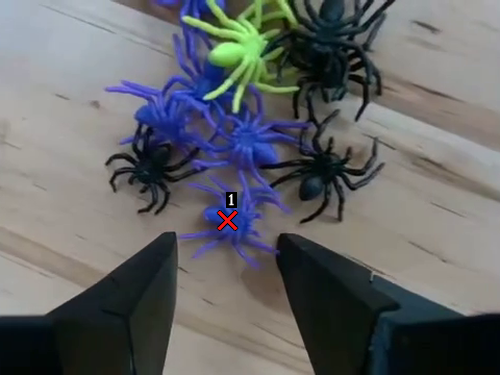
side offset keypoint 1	0.1 inches to the left
